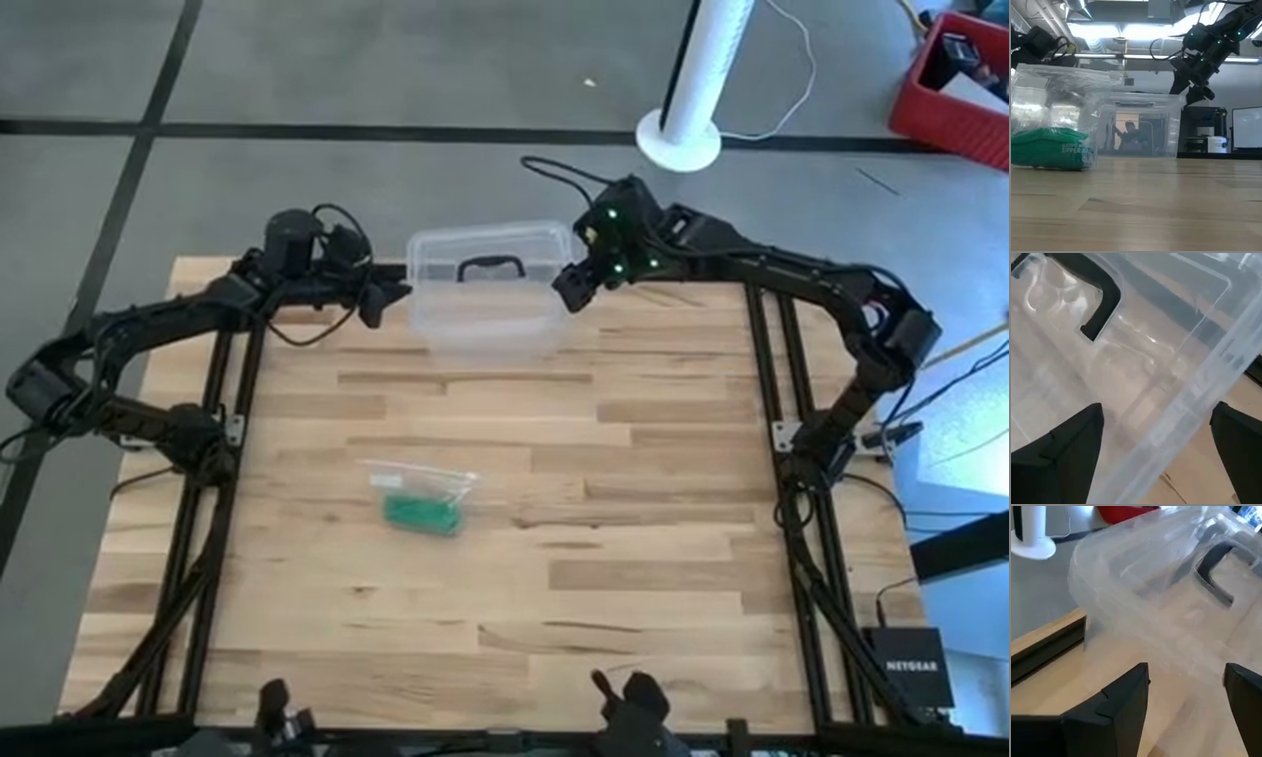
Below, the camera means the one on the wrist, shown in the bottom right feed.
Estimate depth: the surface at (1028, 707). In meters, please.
0.22 m

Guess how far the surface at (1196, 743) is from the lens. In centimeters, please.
25 cm

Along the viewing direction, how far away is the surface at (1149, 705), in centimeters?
26 cm

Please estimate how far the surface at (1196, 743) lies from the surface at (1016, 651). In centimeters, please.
22 cm

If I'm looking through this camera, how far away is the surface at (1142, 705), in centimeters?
9 cm

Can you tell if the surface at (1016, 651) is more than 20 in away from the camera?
no

